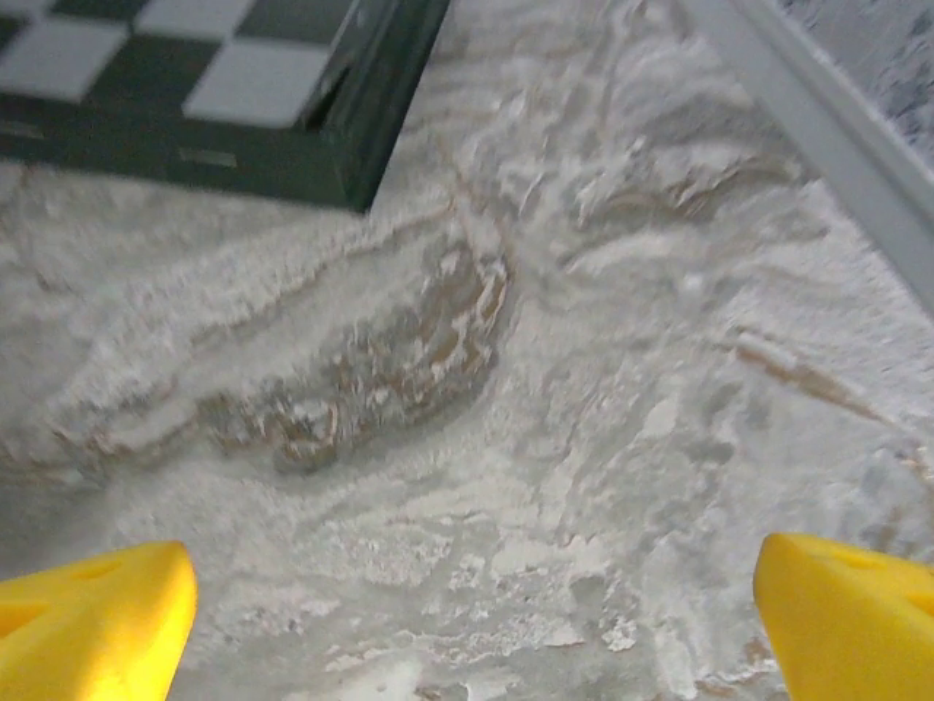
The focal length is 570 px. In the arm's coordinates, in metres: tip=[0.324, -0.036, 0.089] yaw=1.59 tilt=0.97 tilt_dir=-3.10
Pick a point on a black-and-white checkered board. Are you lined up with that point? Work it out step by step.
Black-and-white checkered board: at (219, 73)
Going straight down, the gripper lands at: (486, 612)
Offset right in the picture ~ -0.089 m
Offset up in the picture ~ 0.172 m
Picture right, in the arm's axes = (cos(yaw), sin(yaw)) = (cos(1.59), sin(1.59)) = (-0.019, 1.000)
Picture up, in the arm's axes = (-sin(yaw), cos(yaw)) = (-1.000, -0.019)
Move = offset right * picture right + offset up * picture up = -0.089 * (-0.019, 1.000) + 0.172 * (-1.000, -0.019) = (-0.170, -0.092) m
New position = tip + move = (0.324, -0.036) + (-0.170, -0.092) = (0.154, -0.128) m
Distance to move = sqrt((-0.170)**2 + (-0.092)**2) = 0.193 m
Lined up (within 0.02 m)? 0.193 >= 0.02, so no
